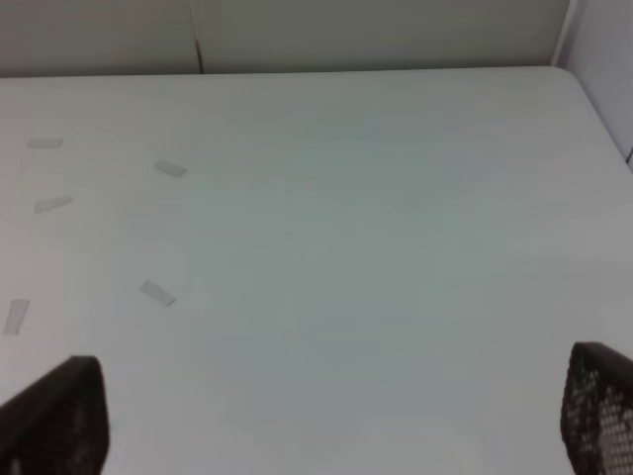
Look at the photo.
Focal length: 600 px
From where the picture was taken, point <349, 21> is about 0.659 metres away.
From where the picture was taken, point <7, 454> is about 0.082 metres away.
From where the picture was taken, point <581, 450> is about 0.105 metres away.
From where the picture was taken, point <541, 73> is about 0.667 metres away.
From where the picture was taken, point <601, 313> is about 0.450 metres away.
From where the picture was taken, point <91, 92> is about 0.631 metres away.
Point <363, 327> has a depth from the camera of 0.440 metres.
